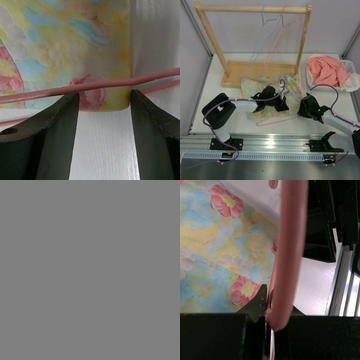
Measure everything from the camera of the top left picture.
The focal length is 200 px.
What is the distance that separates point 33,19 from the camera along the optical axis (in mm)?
142

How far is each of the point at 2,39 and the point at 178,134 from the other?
0.494ft

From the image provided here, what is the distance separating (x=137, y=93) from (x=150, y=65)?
2.8 cm

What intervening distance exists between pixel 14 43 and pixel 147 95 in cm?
11.2

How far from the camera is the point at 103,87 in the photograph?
0.150 metres

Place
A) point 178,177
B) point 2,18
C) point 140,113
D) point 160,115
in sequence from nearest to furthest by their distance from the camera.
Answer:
point 178,177 < point 160,115 < point 140,113 < point 2,18

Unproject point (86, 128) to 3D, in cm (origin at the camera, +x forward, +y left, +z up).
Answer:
(18.7, 0.5, -3.5)

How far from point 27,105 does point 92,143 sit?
69 mm

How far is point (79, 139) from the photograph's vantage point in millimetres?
194

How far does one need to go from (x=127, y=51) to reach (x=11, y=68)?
99mm

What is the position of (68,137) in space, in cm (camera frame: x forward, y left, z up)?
(11.2, 1.3, -2.6)

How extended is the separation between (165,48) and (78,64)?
6.4cm

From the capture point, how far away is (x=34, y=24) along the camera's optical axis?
14.6cm

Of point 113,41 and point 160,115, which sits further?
point 113,41

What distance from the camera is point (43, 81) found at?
6.74 inches

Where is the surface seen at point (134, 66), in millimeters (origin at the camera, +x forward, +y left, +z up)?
(150, -32, 17)

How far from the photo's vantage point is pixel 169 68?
0.459 ft

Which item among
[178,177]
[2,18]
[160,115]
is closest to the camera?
[178,177]

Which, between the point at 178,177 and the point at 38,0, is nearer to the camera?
the point at 178,177

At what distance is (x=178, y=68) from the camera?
136mm

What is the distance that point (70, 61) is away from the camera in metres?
0.155

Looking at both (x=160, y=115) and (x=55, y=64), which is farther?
(x=55, y=64)

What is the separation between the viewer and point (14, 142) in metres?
0.055
